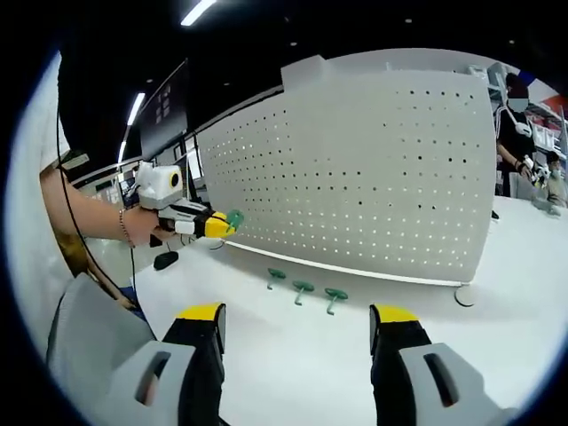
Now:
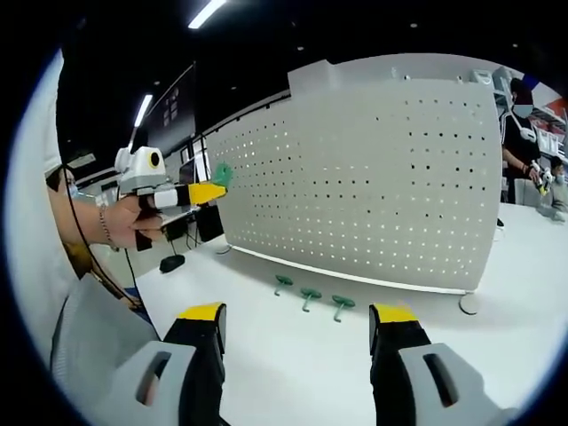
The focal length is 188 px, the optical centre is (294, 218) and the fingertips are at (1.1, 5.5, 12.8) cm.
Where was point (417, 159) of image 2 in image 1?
[409, 149]
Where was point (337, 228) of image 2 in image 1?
[329, 220]
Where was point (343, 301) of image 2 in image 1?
[336, 293]
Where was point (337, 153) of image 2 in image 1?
[329, 145]
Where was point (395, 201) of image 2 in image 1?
[387, 193]
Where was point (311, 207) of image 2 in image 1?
[303, 200]
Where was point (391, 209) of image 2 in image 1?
[384, 200]
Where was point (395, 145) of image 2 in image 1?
[387, 137]
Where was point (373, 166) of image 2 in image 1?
[365, 158]
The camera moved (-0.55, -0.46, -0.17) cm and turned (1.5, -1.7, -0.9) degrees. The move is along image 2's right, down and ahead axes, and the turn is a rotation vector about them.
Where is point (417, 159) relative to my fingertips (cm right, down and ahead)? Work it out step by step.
In image 1: (409, 149)
Lens distortion: too large to triangulate
Estimated depth ~ 23.3 cm
Right of the camera ~ 18.9 cm
Down from the camera ~ -9.0 cm
Offset = (right, down, depth) - fingertips = (18.9, -9.0, 23.3) - (1.1, 5.5, 12.8) = (17.8, -14.5, 10.5) cm
Is that point where the fingertips would close? no
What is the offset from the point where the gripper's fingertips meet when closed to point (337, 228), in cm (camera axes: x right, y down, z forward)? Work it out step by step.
In image 1: (329, 220)
Lens distortion: small
With the camera's turn undone = (329, 220) rotated by (-1.5, 1.7, 0.9) degrees = (335, 226)
Disparity in x = 335 - 337 = -2 px, too small to triangulate
Estimated depth ~ 35.8 cm
Right of the camera ~ 8.4 cm
Down from the camera ~ 2.0 cm
Offset = (right, down, depth) - fingertips = (8.4, 2.0, 35.8) - (1.1, 5.5, 12.8) = (7.3, -3.5, 23.0) cm
Is that point where the fingertips would close? no
